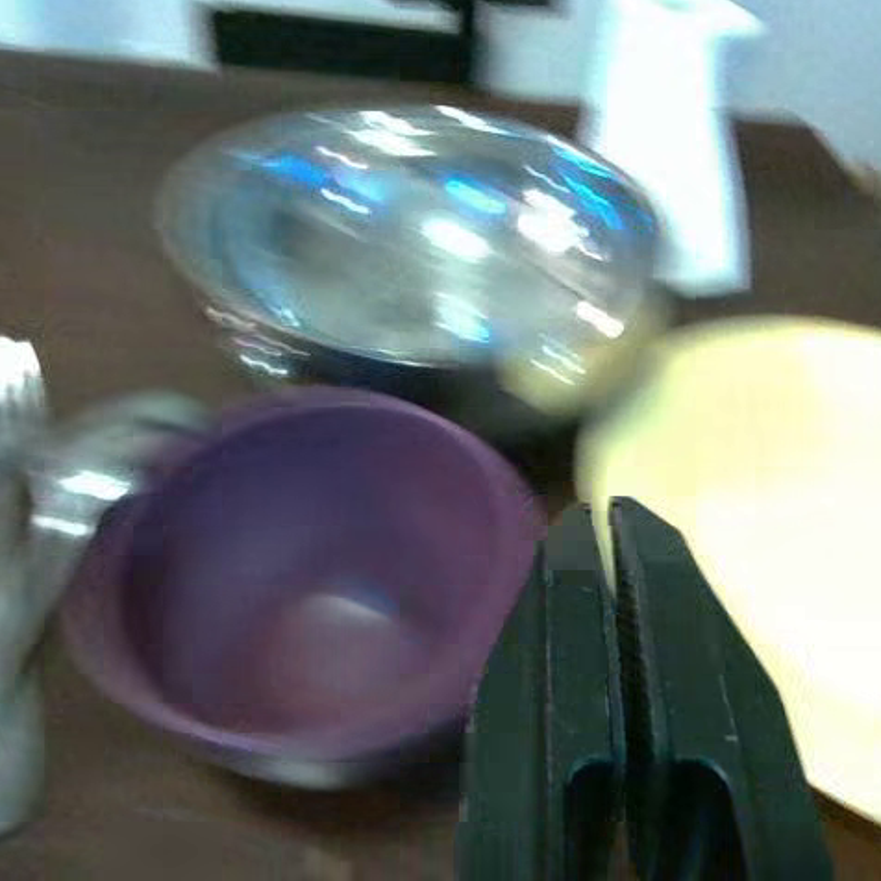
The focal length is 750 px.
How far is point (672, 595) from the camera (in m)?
0.080
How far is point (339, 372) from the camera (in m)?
0.224
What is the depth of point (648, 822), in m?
0.068
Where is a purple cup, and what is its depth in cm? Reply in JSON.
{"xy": [298, 598], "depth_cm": 20.9}
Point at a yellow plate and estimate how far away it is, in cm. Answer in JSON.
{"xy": [865, 561], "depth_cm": 25.5}
